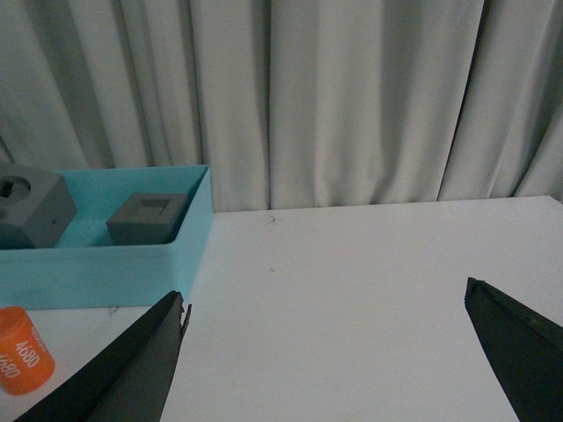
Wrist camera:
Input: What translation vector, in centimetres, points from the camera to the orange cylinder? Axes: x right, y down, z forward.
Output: -25.5, 14.5, 34.6
